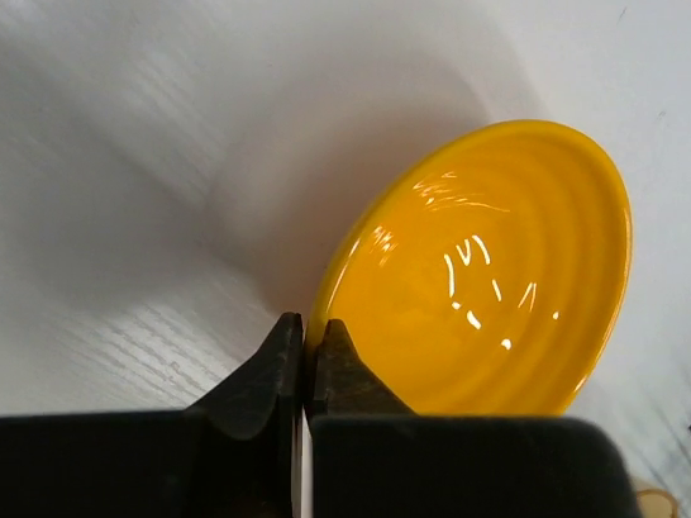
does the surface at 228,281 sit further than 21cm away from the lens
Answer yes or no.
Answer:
no
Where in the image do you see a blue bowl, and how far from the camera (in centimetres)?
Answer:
can't see any blue bowl
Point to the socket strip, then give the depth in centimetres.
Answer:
no socket strip visible
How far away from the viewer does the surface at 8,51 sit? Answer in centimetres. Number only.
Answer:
11.3
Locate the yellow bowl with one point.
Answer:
485,275
